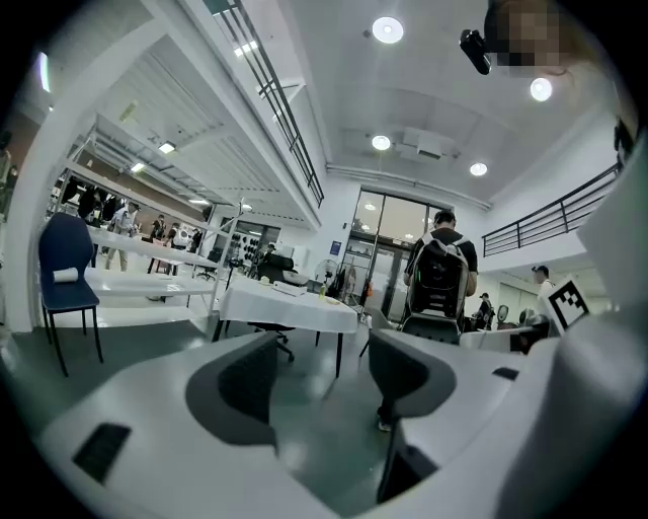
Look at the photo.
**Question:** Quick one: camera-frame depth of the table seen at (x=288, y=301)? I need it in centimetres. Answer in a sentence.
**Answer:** The z-distance from the camera to the table seen at (x=288, y=301) is 113.9 cm.

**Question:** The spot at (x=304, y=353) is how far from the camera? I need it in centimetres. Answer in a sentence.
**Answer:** In this image, the depth of the spot at (x=304, y=353) is roughly 165.7 cm.

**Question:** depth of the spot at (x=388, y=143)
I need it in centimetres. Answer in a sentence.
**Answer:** The distance between the lens and the spot at (x=388, y=143) is 343.1 cm.

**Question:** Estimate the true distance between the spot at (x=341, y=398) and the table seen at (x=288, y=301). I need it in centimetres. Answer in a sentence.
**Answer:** Measured in 3D, the distance from the spot at (x=341, y=398) to the table seen at (x=288, y=301) is 94.2 cm.

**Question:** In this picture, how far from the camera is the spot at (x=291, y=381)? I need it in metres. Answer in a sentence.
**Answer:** The spot at (x=291, y=381) lies at roughly 1.102 m from the camera.

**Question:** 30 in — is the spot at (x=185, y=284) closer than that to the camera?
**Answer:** nope

